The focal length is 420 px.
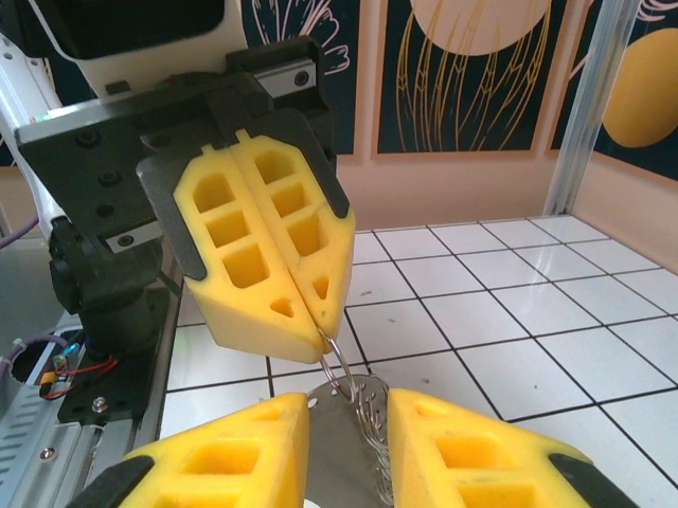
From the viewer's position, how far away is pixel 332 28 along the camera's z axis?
62.6cm

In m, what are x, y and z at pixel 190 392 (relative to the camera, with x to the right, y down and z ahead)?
(-0.141, 0.127, 0.396)

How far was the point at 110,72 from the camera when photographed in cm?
12.6

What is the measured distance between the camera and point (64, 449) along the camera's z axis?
1.107ft

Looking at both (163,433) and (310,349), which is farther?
(163,433)

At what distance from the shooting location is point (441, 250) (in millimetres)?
660

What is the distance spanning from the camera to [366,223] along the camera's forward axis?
0.796m

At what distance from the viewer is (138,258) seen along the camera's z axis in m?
0.379

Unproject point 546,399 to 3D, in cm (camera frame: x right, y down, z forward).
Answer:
(19.9, 13.6, 39.8)

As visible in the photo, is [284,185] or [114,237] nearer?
[284,185]

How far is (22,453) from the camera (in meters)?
0.333

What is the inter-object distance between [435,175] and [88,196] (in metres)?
0.707

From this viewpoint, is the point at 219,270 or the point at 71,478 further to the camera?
the point at 71,478

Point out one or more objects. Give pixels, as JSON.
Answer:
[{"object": "keyring", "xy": [378, 449]}, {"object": "thin wire ring", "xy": [337, 355]}]

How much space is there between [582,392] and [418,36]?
557mm

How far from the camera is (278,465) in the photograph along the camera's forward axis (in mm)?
62

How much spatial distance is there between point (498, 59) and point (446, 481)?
786mm

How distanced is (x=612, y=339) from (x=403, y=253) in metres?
0.294
